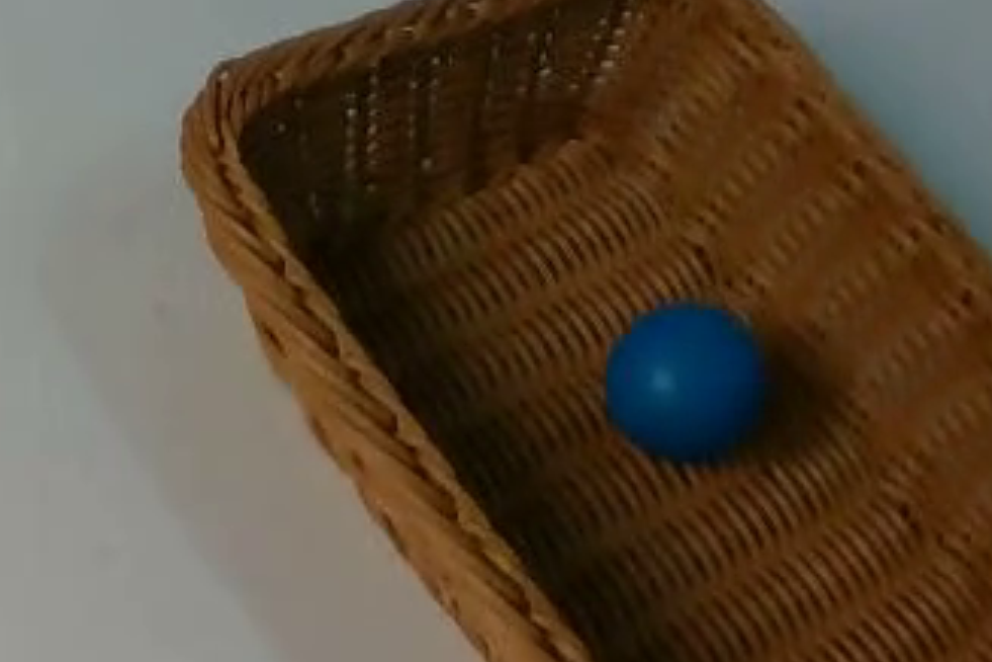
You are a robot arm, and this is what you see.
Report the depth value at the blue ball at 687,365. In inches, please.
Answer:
19.7 inches
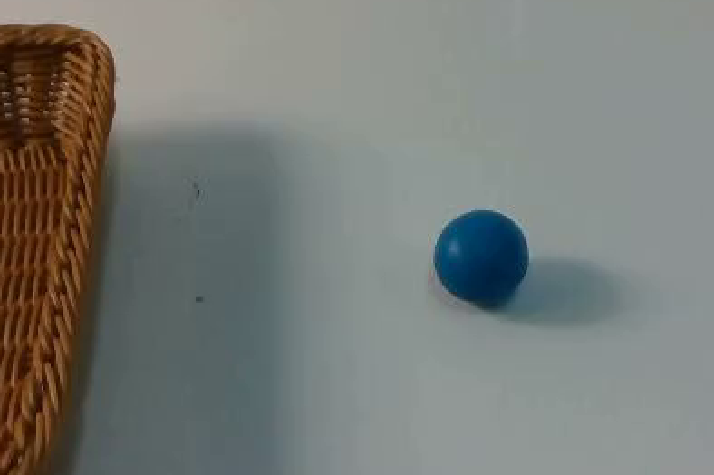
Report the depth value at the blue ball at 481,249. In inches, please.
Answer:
20.0 inches
